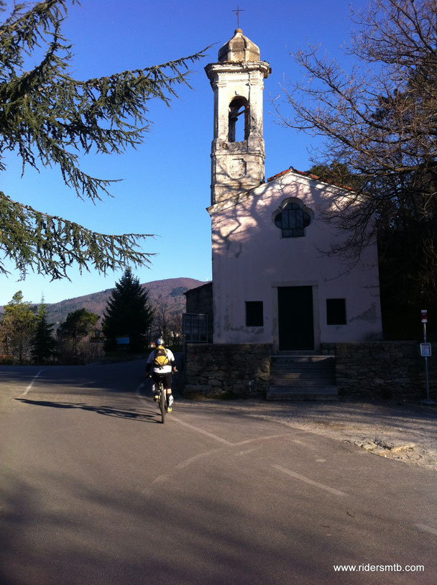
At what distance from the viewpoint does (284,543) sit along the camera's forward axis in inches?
156

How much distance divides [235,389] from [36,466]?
8.13 metres

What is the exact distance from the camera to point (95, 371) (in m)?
25.5

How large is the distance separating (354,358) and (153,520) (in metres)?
10.0

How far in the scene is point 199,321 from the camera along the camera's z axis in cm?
1927

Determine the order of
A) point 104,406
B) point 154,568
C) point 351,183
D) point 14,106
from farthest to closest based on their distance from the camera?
point 351,183 > point 104,406 > point 14,106 > point 154,568

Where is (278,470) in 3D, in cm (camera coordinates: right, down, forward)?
(80, 237, 636)

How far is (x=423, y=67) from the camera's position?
41.9 feet

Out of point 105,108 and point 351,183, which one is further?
point 351,183

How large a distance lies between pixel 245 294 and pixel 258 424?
831 cm

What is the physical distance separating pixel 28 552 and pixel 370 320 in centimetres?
1487

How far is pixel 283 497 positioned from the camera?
5219mm

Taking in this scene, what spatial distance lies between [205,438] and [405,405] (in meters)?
6.31

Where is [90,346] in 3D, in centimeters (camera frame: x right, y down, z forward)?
(-1837, 767, 6825)

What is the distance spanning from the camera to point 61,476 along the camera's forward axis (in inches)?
239

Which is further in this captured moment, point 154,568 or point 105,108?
point 105,108

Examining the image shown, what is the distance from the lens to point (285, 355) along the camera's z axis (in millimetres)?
16797

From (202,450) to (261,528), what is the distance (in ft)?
10.6

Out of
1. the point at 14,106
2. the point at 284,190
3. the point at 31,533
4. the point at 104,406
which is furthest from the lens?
the point at 284,190

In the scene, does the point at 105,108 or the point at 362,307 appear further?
the point at 362,307

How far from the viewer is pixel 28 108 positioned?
1058 cm

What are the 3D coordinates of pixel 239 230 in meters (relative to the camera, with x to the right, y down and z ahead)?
(0.81, -2.36, 18.12)

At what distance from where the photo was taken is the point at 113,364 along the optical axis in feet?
105
